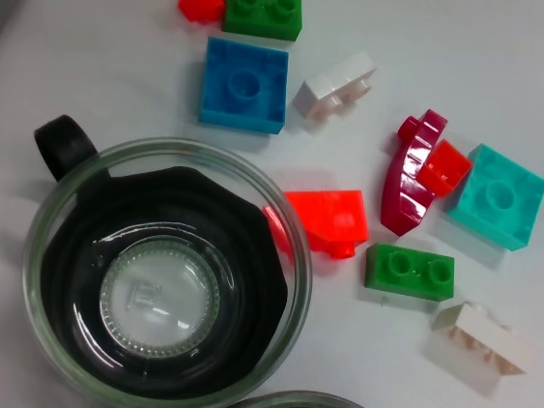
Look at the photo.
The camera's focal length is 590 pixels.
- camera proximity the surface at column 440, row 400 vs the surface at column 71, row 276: the surface at column 71, row 276
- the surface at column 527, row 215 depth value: 23.8 centimetres
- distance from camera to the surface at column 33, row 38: 22.0 centimetres
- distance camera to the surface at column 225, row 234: 19.6 centimetres
